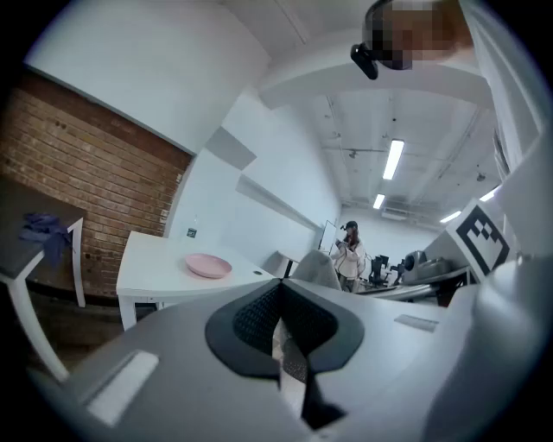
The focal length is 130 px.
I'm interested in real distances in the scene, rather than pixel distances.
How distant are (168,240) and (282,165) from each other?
152.7 cm

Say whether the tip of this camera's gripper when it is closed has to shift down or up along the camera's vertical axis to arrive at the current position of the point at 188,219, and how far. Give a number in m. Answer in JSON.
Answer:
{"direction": "up", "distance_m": 0.044}

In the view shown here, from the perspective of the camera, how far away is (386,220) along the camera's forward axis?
4.213 meters

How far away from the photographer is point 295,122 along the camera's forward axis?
170.7 centimetres

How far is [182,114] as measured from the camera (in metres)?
0.649

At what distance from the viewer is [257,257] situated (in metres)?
1.873

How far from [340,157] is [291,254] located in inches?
98.31

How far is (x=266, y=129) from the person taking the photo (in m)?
1.052

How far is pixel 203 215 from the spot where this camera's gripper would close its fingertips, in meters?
1.032

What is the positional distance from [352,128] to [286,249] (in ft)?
8.587

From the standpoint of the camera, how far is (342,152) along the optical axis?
2509mm

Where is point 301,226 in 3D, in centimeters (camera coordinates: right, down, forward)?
(51.2, 18.0, 282.7)

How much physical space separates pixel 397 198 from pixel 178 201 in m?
5.386

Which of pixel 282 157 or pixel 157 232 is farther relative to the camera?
pixel 282 157

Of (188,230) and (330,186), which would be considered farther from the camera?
(330,186)

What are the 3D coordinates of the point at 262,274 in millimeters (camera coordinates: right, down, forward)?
(-106, 367, 800)

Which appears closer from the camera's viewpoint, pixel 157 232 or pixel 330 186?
pixel 157 232

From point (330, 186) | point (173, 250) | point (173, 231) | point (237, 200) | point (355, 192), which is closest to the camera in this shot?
point (173, 250)

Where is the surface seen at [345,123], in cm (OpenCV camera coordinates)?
(117.8, -168.2, 186.4)

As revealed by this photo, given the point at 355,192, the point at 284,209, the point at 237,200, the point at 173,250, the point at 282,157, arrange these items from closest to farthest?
1. the point at 173,250
2. the point at 237,200
3. the point at 282,157
4. the point at 284,209
5. the point at 355,192

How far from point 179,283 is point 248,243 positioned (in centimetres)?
129.5

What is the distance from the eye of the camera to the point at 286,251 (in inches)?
90.78

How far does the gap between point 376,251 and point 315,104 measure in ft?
16.423

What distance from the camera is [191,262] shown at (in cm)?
57.0

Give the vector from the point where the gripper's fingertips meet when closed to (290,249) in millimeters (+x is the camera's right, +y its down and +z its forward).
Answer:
(243, 602, 2543)

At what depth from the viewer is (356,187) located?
3860mm

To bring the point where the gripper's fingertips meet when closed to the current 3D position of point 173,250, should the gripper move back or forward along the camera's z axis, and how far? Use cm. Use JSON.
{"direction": "forward", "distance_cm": 51.9}
